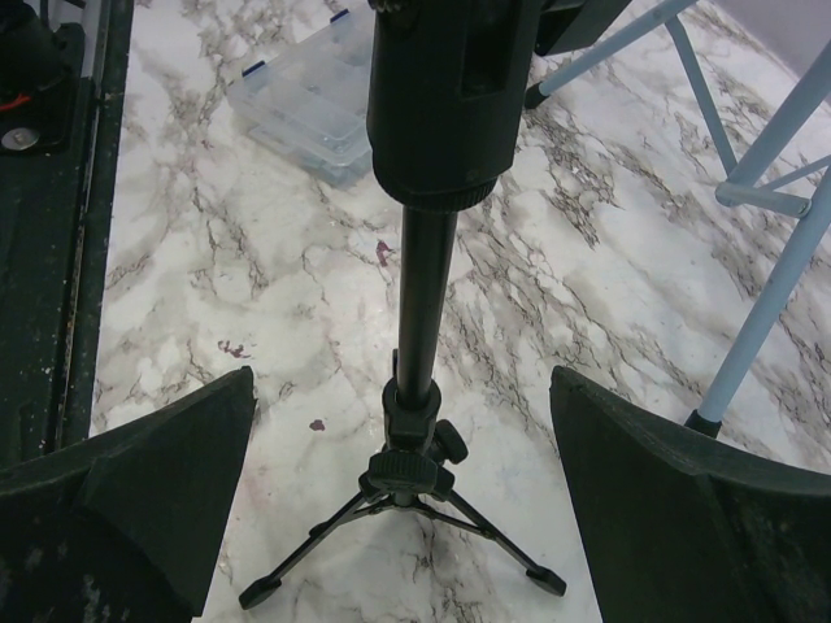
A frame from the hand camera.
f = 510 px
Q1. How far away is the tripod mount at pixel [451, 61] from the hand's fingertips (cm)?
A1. 10.3

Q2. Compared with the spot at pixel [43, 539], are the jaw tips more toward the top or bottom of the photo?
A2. top

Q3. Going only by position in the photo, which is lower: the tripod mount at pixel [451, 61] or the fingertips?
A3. the fingertips

